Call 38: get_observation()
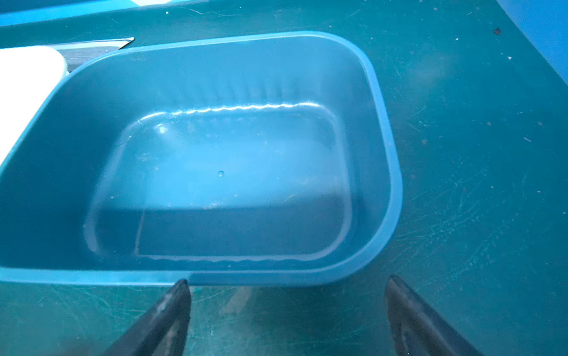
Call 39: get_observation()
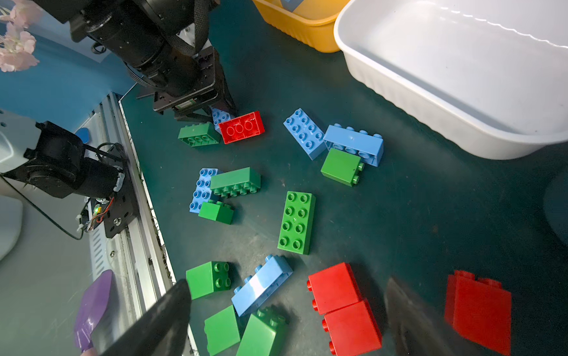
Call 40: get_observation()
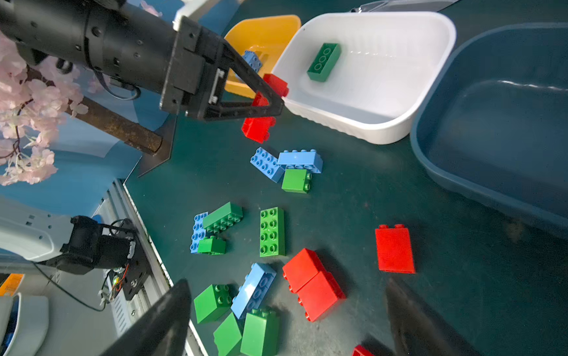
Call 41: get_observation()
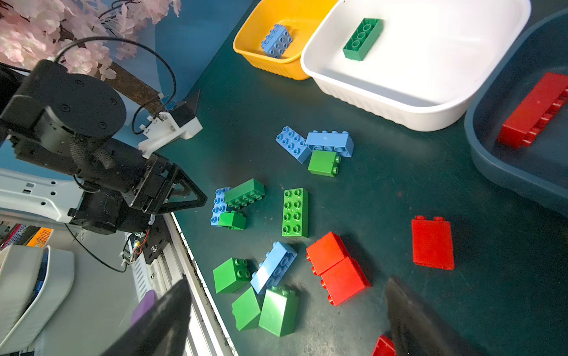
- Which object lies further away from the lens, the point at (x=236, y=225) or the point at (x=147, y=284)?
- The point at (x=147, y=284).
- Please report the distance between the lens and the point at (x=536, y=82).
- About 23.0 cm.
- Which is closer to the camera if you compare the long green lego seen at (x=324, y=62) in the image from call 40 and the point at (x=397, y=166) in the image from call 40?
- The point at (x=397, y=166) in the image from call 40.
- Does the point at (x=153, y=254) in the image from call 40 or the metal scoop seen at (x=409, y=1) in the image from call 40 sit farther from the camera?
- The point at (x=153, y=254) in the image from call 40.
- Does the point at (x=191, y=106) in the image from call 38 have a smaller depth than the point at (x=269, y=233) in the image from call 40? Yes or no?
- Yes.
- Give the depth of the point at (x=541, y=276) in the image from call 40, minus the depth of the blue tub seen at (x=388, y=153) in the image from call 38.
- 7.9 cm.
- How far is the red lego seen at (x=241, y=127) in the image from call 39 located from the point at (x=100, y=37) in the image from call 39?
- About 18.4 cm.
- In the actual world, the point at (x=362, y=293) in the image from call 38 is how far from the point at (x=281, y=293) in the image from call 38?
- About 5.3 cm.
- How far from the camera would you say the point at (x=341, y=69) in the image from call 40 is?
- About 38.2 cm.
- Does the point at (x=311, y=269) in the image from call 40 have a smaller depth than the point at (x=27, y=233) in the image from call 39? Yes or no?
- Yes.
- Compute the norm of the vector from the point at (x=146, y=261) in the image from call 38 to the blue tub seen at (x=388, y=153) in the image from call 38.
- About 18.2 cm.
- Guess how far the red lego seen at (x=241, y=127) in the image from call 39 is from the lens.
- About 34.0 cm.
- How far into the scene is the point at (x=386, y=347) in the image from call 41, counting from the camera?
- About 22.0 cm.
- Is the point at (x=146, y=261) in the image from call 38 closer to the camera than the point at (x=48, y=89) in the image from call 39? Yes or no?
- Yes.
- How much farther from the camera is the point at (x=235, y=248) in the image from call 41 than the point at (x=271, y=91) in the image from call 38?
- 17.0 cm.
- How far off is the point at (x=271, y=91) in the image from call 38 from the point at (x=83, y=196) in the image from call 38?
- About 18.0 cm.
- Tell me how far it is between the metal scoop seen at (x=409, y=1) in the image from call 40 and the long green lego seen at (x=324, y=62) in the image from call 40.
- About 16.8 cm.
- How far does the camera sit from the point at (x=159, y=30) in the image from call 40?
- About 15.8 cm.
